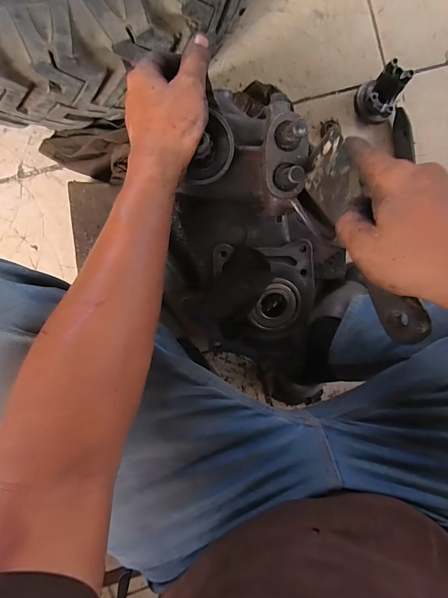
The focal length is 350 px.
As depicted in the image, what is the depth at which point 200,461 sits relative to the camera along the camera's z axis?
319mm

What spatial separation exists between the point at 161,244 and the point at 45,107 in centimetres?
37.6

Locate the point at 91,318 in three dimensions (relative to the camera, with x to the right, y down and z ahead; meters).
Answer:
(-0.088, 0.013, 0.230)

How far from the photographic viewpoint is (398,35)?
2.179 feet

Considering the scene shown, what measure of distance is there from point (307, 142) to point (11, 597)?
39.2 cm

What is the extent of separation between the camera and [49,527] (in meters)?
0.182

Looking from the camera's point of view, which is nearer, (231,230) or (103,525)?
(103,525)

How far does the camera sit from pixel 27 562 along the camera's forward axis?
0.558 feet

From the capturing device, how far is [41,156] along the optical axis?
60.5cm

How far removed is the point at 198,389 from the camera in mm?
329

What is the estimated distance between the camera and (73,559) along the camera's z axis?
0.592ft

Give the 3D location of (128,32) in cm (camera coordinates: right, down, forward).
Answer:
(-11.9, -33.4, 43.4)

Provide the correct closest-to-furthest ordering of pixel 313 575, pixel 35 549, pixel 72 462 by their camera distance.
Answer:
pixel 35 549 < pixel 72 462 < pixel 313 575

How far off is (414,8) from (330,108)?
0.252 meters

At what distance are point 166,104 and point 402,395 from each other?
366mm

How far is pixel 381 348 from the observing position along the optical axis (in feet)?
1.592

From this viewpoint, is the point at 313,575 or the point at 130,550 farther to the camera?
the point at 130,550

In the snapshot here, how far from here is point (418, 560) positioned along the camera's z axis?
0.237 meters

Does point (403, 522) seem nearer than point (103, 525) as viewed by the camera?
No

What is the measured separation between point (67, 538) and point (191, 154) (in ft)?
0.928

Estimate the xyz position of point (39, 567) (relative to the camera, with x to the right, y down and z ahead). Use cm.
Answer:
(-9.0, 13.1, 17.0)

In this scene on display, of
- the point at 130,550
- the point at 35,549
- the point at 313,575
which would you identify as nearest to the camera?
the point at 35,549

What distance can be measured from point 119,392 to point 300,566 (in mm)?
172
